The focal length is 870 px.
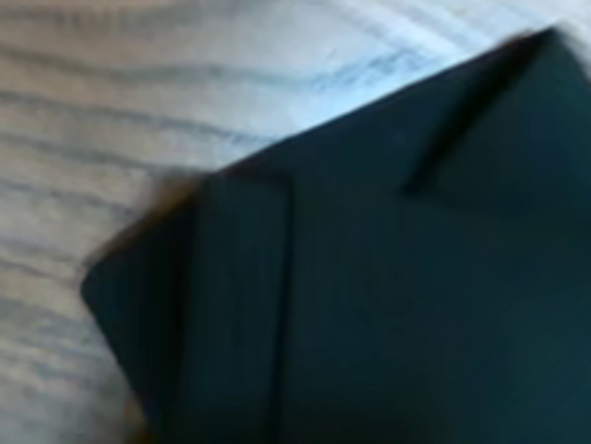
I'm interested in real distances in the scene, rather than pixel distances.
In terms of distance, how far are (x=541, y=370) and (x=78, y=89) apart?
0.11 meters

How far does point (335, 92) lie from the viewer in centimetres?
17.1

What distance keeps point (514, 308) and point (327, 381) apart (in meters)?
0.04

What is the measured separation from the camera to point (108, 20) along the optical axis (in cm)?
16.5

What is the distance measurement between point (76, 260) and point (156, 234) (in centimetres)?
1.6

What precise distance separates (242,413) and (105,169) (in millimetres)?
53

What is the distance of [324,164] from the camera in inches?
6.73

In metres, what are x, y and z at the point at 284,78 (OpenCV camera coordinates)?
(-0.002, -0.028, 0.170)

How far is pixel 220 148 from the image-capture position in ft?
0.55

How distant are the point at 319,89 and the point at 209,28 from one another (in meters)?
0.02

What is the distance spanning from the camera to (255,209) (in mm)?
166

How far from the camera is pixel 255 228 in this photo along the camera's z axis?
16.6 centimetres

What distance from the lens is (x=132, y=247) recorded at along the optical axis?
0.544 ft

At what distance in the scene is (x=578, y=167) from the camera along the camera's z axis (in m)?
0.18

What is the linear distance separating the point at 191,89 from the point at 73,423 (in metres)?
0.07

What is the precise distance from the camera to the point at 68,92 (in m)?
0.16

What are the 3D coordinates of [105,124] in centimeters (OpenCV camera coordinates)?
(-3.6, -1.8, 16.5)

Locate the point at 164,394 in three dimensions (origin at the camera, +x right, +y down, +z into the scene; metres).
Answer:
(-0.025, 0.033, 0.168)
